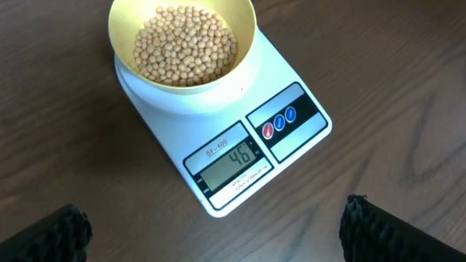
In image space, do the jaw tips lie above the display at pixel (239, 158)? no
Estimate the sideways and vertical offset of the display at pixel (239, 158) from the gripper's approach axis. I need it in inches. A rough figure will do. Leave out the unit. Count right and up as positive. (1, -3)
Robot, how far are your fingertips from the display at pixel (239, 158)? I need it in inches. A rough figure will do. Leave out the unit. 7
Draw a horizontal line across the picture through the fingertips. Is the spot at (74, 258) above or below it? below
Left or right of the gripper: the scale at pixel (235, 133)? right
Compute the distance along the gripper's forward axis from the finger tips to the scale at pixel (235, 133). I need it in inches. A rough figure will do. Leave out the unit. 7
